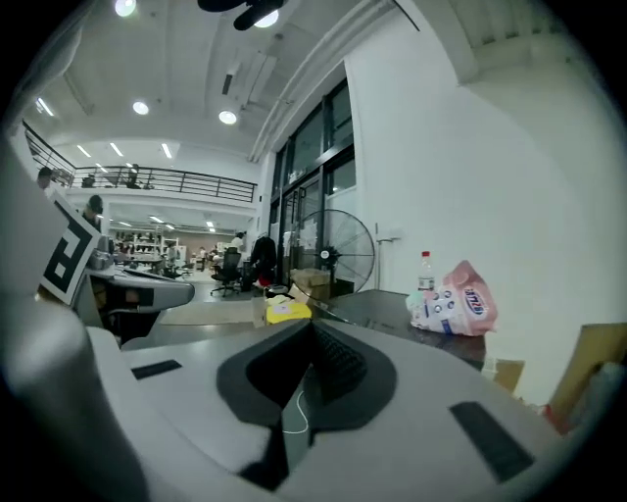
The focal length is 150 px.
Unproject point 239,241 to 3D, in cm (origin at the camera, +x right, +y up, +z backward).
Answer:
(-204.9, 18.7, -386.8)

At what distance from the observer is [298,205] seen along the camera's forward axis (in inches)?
111.61

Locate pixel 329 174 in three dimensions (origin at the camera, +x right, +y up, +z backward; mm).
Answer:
(269, 1227, -2288)

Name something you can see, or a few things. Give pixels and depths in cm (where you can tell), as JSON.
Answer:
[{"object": "dark washing machine", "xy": [376, 310], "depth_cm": 51.0}, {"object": "fan", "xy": [338, 249], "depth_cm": 125.3}, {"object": "pink bag", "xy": [455, 306]}, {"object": "upright bottle", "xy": [424, 270], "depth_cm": 47.8}, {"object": "yellow-lidded box", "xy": [288, 312], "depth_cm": 116.7}]

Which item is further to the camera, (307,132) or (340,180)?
(307,132)

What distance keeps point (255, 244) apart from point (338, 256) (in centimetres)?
238.5

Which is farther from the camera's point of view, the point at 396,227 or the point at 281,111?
the point at 281,111

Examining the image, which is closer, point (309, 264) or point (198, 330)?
point (198, 330)

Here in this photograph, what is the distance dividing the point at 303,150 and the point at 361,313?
11.941 ft

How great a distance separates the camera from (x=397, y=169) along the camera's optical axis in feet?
3.29

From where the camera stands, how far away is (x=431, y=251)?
806 mm

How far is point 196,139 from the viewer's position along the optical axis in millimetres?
3290

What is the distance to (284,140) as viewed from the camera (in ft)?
12.37

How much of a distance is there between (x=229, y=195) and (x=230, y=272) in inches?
100.89

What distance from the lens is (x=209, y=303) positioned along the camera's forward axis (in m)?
2.33

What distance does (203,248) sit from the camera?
14.167 feet

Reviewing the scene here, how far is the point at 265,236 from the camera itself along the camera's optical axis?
10.620ft

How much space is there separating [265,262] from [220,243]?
253.3 cm
